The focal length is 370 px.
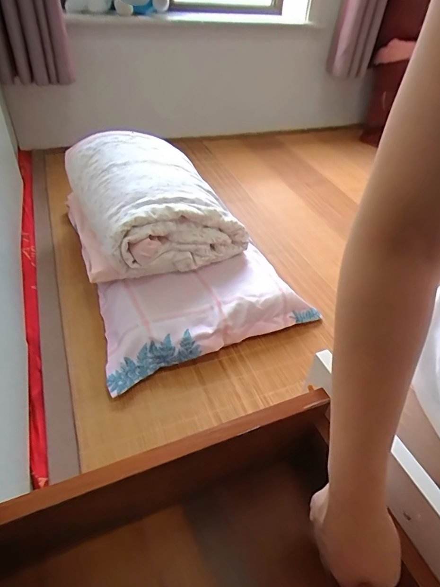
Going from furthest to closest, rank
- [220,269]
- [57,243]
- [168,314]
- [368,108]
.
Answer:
[368,108] > [57,243] > [220,269] > [168,314]

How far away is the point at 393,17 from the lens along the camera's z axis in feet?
5.501

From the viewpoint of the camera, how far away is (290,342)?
2.792 feet

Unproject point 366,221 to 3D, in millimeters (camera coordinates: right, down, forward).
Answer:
(105, -51, 265)

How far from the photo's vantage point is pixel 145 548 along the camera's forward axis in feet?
1.355

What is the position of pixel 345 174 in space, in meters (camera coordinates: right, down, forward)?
(0.573, -0.545, 1.697)

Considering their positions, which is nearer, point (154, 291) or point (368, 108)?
point (154, 291)

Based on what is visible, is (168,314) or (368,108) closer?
(168,314)

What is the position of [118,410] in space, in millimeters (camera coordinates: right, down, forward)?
(-188, 217, 691)

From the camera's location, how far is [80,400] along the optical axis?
2.300 ft

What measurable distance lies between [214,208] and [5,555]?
2.292 feet

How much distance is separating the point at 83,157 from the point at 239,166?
764mm

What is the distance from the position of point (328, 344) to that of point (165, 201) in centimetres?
48.4

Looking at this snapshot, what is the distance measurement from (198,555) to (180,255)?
0.571 metres

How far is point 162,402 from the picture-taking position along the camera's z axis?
2.319ft

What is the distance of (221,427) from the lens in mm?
388

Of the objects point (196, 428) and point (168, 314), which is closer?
point (196, 428)

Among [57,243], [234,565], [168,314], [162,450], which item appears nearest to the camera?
[162,450]

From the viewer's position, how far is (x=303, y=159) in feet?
5.815

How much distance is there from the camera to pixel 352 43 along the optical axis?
1.717 m

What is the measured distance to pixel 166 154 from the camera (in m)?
1.077

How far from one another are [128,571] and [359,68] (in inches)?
83.27

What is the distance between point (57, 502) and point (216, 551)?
0.652ft
